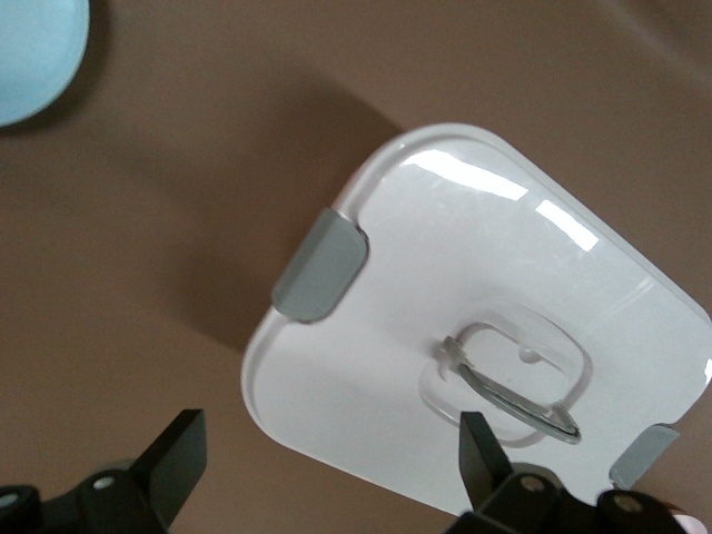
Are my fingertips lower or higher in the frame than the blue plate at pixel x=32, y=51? lower
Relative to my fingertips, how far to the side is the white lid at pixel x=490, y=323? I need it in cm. right: 9.5
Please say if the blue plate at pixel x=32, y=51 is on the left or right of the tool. left
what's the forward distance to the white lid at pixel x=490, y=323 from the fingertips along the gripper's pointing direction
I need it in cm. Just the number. 11.7
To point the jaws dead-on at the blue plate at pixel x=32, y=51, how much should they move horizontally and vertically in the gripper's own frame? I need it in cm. left: 22.4 and up: 20.7
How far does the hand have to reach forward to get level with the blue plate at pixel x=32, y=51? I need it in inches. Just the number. 6.3
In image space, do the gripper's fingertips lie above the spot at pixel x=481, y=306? no
